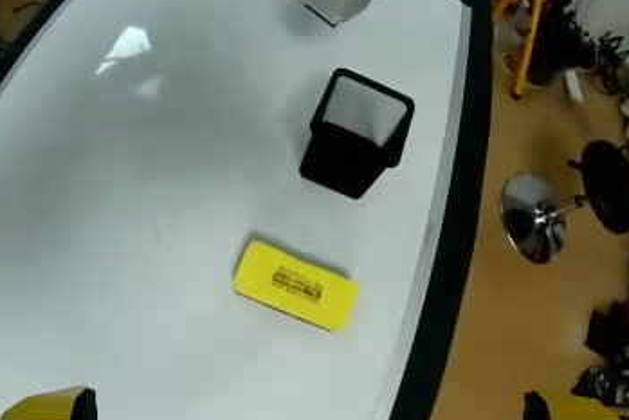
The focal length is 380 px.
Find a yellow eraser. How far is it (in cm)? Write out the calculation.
Location: (274, 278)
Opposite edges: (239, 263), (352, 310)
Size in pixels = sqrt((352 - 239)**2 + (310 - 263)**2) = 122 px
Actual size ~ 11.0 cm
Depth = focal length * actual size / size in pixels = 380 * 11.0 / 122 = 34.3 cm
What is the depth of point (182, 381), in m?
0.323
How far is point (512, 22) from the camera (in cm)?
168.3
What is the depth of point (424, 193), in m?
0.411
